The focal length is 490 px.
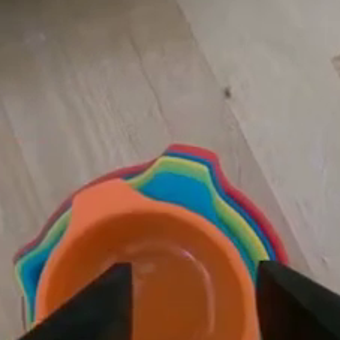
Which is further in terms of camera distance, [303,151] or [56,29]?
[56,29]

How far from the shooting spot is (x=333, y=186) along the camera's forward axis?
0.198m

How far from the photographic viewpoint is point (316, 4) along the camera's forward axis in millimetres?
214

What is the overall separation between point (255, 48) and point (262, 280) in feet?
0.445

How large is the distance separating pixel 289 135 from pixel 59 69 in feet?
0.347

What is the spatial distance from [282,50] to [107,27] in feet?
0.256

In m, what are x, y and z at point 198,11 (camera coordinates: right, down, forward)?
(0.012, -0.070, 0.219)

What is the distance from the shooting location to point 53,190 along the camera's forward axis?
20.9cm

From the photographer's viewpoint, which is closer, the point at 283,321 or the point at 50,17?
the point at 283,321

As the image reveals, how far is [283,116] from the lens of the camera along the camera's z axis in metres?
0.206

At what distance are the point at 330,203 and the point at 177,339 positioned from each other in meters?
0.093

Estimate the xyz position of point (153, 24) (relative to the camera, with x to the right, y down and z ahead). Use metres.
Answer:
(-0.008, -0.064, 0.220)

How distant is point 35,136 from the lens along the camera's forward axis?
8.48 inches

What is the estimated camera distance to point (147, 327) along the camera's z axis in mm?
137

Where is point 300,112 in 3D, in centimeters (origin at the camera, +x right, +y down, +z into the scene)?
(5.3, -2.3, 20.5)

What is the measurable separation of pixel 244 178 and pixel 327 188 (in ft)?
0.107

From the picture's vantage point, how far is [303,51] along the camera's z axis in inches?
8.29

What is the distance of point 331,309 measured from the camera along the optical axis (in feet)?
0.262

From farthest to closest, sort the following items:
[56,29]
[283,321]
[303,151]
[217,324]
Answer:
[56,29], [303,151], [217,324], [283,321]

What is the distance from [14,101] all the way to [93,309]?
0.536 feet

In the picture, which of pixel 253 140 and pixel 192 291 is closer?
pixel 192 291

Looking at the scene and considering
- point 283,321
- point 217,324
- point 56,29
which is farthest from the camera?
point 56,29

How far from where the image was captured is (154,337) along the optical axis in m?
0.136
